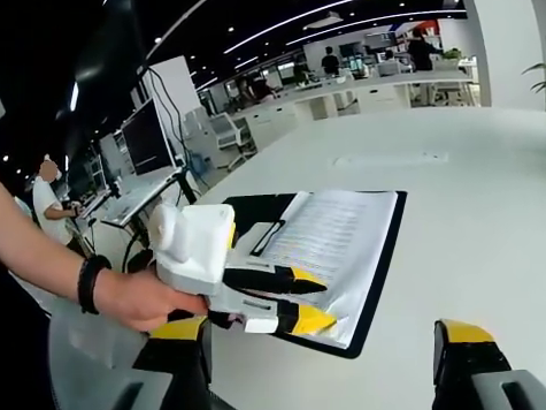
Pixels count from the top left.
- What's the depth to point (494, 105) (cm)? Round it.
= 158
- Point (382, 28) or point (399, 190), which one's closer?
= point (399, 190)
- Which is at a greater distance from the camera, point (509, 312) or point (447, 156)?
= point (447, 156)
